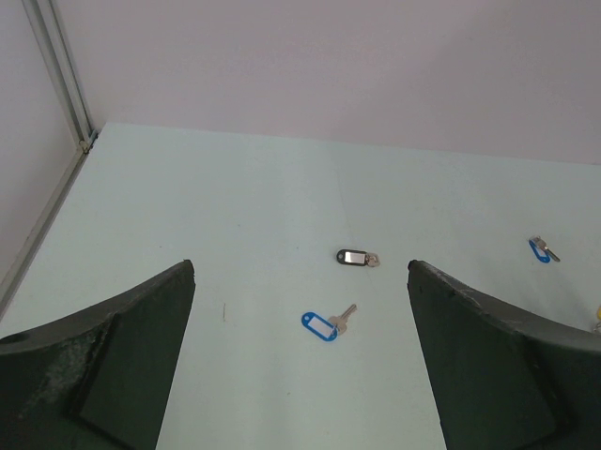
Input: How far away from the viewer does the black-tagged key located at (x=355, y=257) sit (centimetres)?
Output: 52.7
Input: Quick one: depth of the blue-tagged key located at (x=324, y=324) (centimetres)?
Output: 45.4
Input: farther from camera: the point at (x=370, y=161) than the point at (x=269, y=219)?
Output: yes
